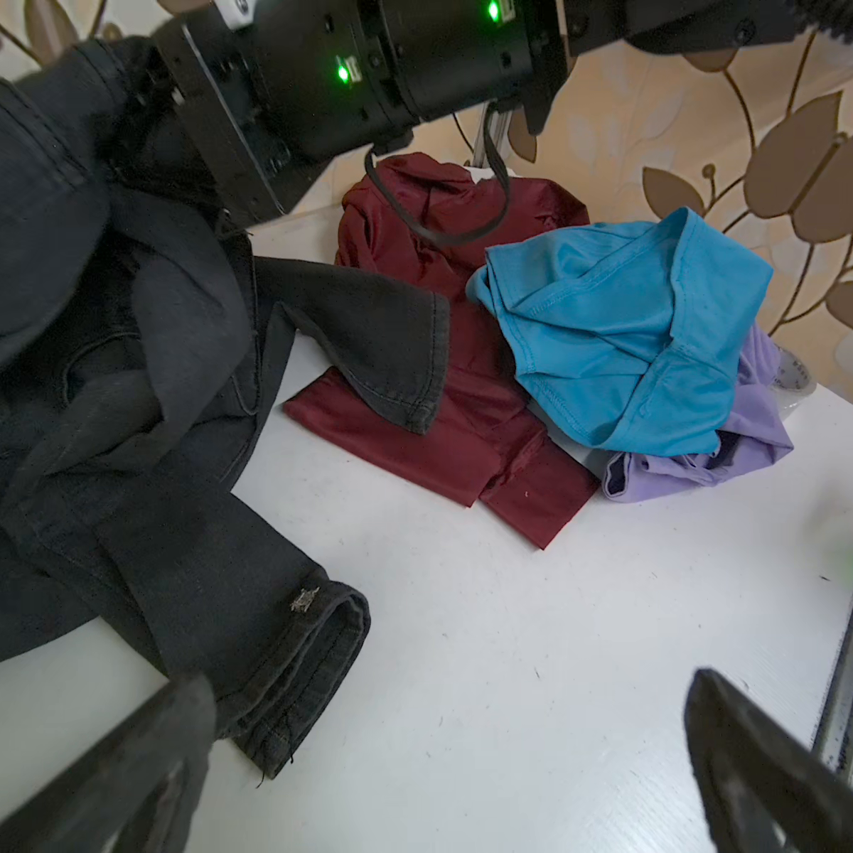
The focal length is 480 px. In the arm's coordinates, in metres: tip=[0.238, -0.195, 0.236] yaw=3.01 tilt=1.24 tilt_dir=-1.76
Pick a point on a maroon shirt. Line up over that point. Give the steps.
Maroon shirt: at (487, 454)
Spot straight below the gripper: (375, 839)
Error right in the image: about 0.070 m
Error up in the image: about 0.241 m
Image right, in the arm's axes = (cos(yaw), sin(yaw)) = (cos(3.01), sin(3.01)) = (-0.991, 0.131)
Image up, in the arm's axes = (-sin(yaw), cos(yaw)) = (-0.131, -0.991)
Move = error right * image right + error up * image up = 0.070 * (-0.991, 0.131) + 0.241 * (-0.131, -0.991) = (-0.101, -0.230) m
New position = tip + move = (0.238, -0.195) + (-0.101, -0.230) = (0.137, -0.425) m
Distance to move = sqrt((-0.101)^2 + (-0.230)^2) = 0.251 m
Lined up before the move (within 0.02 m)? 0.251 >= 0.02, so no
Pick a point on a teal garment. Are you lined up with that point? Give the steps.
Teal garment: at (625, 306)
Spot straight below the gripper: (375, 839)
Error right in the image: about 0.185 m
Error up in the image: about 0.347 m
Image right, in the arm's axes = (cos(yaw), sin(yaw)) = (cos(3.01), sin(3.01)) = (-0.991, 0.131)
Image up, in the arm's axes = (-sin(yaw), cos(yaw)) = (-0.131, -0.991)
Move = error right * image right + error up * image up = 0.185 * (-0.991, 0.131) + 0.347 * (-0.131, -0.991) = (-0.229, -0.320) m
New position = tip + move = (0.238, -0.195) + (-0.229, -0.320) = (0.009, -0.515) m
Distance to move = sqrt((-0.229)^2 + (-0.320)^2) = 0.393 m
Lined up (within 0.02 m)? 0.393 >= 0.02, so no
